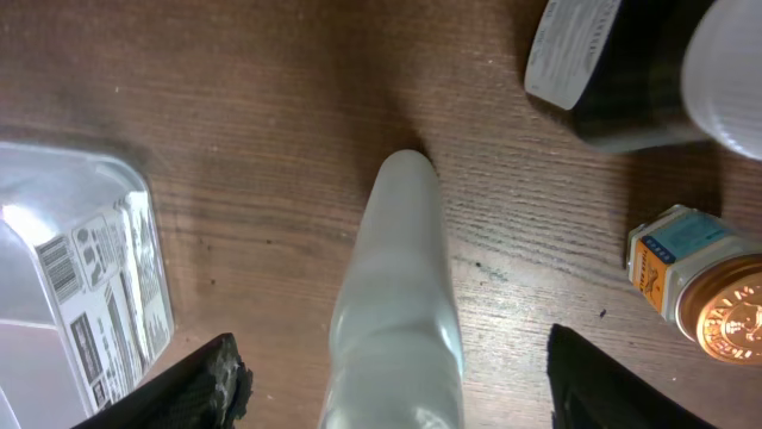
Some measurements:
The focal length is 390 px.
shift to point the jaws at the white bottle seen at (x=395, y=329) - Right by 0.004 metres, then up by 0.016 metres
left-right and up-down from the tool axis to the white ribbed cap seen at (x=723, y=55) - Right by 0.051 metres, then up by 0.069 metres
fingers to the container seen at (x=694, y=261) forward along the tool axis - 0.047 metres
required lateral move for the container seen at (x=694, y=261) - Right
